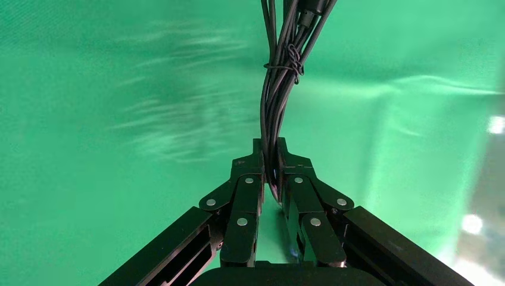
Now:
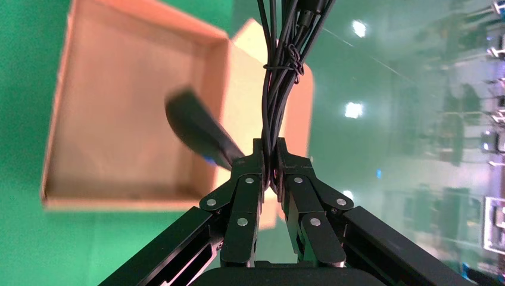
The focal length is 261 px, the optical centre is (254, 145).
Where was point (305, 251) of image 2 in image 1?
on the gripper
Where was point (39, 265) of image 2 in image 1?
out of view
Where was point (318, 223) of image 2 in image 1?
on the gripper
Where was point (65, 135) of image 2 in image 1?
out of view
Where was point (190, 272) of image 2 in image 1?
on the gripper
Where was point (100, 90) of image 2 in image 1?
out of view
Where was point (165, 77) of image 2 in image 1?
out of view
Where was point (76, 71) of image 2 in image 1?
out of view
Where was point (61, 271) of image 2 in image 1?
out of view
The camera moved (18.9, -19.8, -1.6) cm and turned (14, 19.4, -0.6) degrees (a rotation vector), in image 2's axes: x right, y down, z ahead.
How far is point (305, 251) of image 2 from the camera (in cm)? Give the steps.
Match in image 1: it moves with the camera, so can't triangulate
Estimated depth ≈ 8.4 cm
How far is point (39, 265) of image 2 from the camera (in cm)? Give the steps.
Match in image 1: out of view, so can't triangulate
Estimated depth ≈ 25.0 cm
